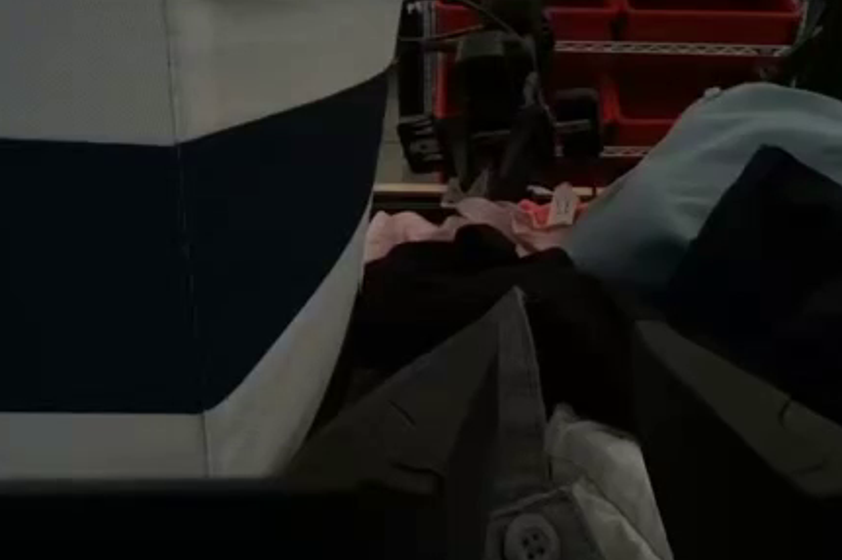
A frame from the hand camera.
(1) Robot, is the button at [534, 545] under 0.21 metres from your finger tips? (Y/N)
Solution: Y
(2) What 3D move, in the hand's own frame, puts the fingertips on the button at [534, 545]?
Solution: left: 0.005 metres, down: 0.088 metres, forward: 0.043 metres
